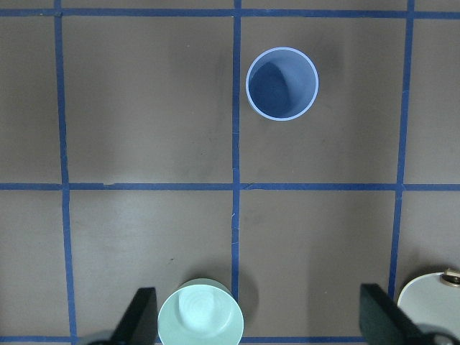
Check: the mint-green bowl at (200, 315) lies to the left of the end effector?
Yes
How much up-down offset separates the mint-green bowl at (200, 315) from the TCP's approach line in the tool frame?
Down 0.192 meters
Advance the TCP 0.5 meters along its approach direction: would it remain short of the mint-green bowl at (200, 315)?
No
